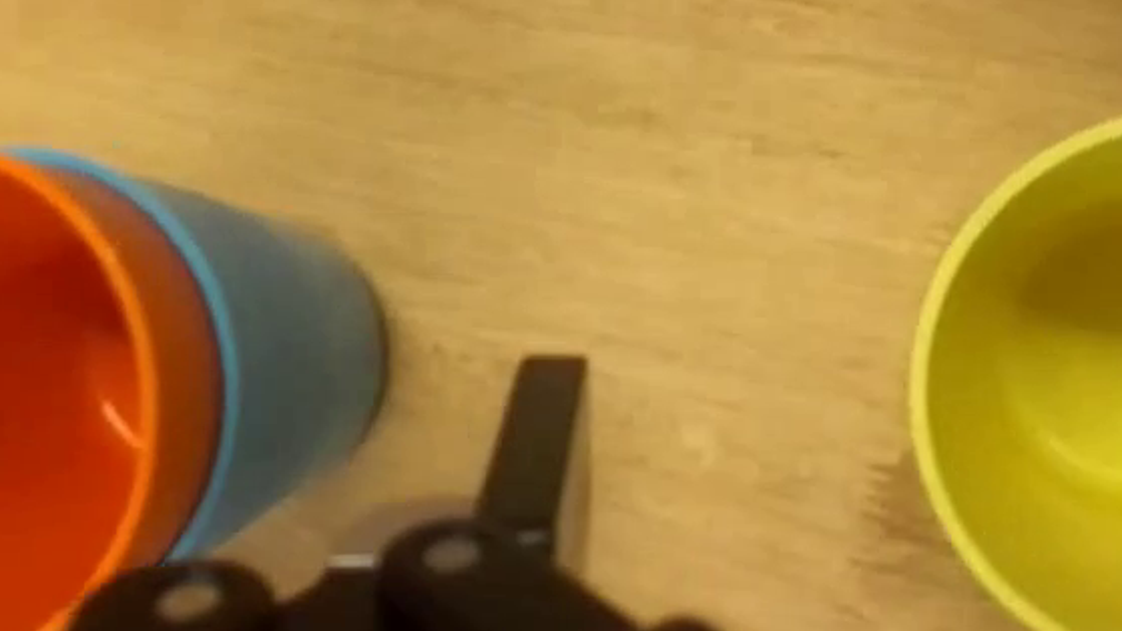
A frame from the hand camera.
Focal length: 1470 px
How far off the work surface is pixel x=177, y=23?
Around 0 millimeters.
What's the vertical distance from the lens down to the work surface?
Around 290 millimeters.
